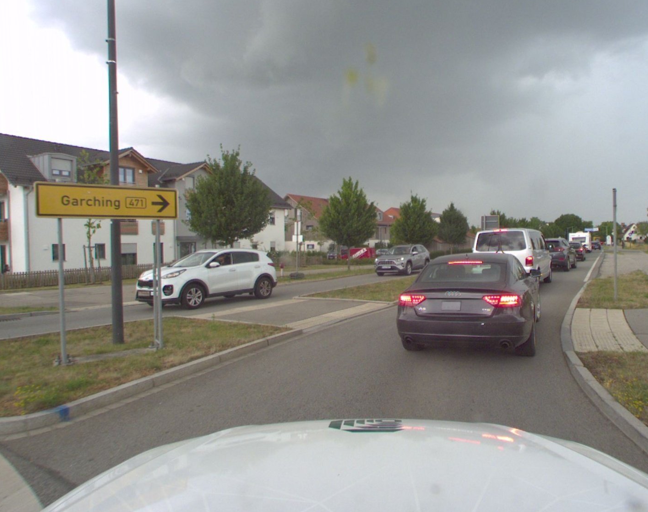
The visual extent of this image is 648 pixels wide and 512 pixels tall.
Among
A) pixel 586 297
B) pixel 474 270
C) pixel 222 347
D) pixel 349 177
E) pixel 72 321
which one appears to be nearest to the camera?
pixel 474 270

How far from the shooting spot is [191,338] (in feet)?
23.8

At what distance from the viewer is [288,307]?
38.8ft

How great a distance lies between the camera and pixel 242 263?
14.0 metres

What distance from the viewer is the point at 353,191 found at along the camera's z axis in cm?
3357

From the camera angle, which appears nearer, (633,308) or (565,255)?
(633,308)

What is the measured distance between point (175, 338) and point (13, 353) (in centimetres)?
229

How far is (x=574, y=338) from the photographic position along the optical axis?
6.62m

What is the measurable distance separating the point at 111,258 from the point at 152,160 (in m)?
12.0

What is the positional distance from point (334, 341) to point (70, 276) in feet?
82.9

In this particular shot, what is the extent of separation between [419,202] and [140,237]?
81.9 feet

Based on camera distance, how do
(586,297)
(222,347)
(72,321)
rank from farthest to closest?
(72,321)
(586,297)
(222,347)

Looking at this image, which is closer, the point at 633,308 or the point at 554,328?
the point at 554,328

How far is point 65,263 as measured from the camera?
1231 inches

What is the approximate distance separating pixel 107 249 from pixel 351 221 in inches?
698

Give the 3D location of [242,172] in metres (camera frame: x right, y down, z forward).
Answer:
(-4.15, -4.28, 23.46)

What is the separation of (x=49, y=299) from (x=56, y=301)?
1.09 m

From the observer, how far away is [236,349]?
682cm

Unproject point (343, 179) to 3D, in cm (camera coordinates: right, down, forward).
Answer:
(157, -573, 3348)

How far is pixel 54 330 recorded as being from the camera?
9.88m

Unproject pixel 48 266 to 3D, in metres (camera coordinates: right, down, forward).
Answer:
(-17.68, 0.68, 30.45)

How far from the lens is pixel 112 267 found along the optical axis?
33.9 metres

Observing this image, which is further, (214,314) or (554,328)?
(214,314)
